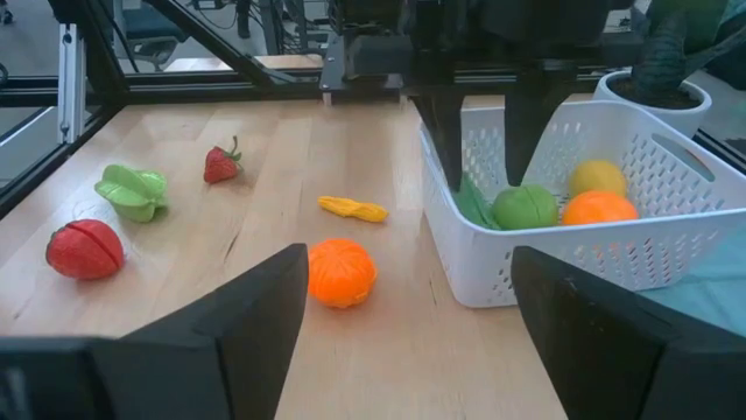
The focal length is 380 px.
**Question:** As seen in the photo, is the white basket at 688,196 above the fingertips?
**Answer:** Yes.

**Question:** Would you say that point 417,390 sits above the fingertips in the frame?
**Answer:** No.

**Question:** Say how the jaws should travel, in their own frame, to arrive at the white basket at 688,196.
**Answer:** In the end effector's own frame, reaching the white basket at 688,196 takes a move of 22.2 cm to the right, 3.4 cm down and 16.6 cm forward.

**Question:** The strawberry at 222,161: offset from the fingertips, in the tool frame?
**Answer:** The hand-frame displacement from the fingertips to the strawberry at 222,161 is 16.3 cm to the left, 3.6 cm down and 27.9 cm forward.

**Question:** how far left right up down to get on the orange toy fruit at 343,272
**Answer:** To aim the arm at the orange toy fruit at 343,272, jog it 3.0 cm to the left and 7.7 cm down.

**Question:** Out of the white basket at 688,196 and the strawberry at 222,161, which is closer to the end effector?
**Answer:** In the comparison of the white basket at 688,196 and the strawberry at 222,161, the gripper's nearest is the white basket.

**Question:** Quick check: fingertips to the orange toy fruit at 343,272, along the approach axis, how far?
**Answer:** The remaining forward travel before the fingers are even with the orange toy fruit at 343,272 is 13.1 cm.

